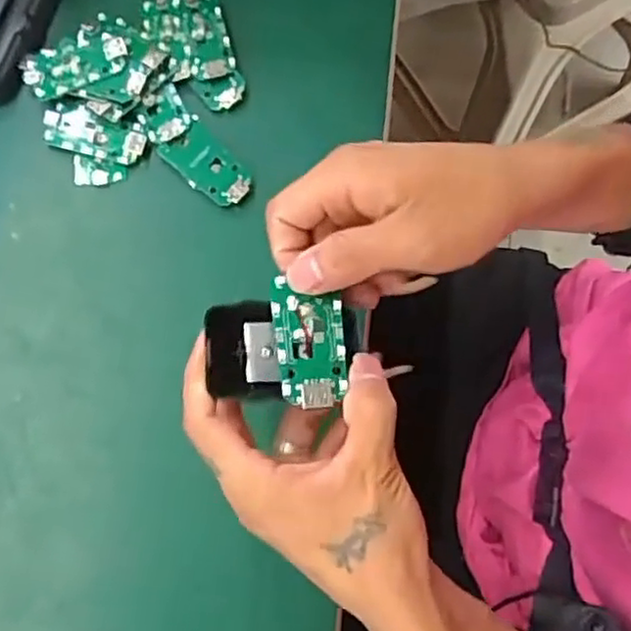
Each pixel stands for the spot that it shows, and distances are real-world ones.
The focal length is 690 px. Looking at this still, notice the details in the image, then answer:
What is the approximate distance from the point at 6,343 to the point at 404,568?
278 mm

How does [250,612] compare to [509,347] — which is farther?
[509,347]

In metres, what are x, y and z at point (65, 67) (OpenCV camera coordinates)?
(-0.160, -0.159, 0.445)

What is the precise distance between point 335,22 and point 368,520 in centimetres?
38.2

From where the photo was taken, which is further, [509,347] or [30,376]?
[509,347]

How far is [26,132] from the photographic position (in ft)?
1.47

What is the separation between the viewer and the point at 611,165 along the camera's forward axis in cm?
32.8

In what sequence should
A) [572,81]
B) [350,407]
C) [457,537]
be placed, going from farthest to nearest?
1. [572,81]
2. [457,537]
3. [350,407]

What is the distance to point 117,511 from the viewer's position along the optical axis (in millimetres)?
402

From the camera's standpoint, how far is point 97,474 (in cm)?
40.2

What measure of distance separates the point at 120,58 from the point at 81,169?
0.247 feet

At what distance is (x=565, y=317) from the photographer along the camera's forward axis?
54.6 cm

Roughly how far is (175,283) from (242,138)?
107 millimetres

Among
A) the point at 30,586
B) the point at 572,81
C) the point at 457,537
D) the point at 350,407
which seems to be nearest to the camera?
the point at 350,407

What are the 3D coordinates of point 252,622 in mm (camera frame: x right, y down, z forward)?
(-38, 187, 410)

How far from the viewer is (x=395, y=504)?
0.948 ft

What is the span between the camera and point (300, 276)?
0.31 m

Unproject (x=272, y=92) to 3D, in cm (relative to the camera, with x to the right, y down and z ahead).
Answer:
(-2.9, -15.2, 47.5)

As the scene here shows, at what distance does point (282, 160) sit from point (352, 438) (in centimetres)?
23.2

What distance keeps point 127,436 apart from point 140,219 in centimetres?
13.6

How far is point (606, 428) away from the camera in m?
0.39

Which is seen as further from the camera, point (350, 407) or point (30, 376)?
point (30, 376)

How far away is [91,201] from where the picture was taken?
44.2 centimetres
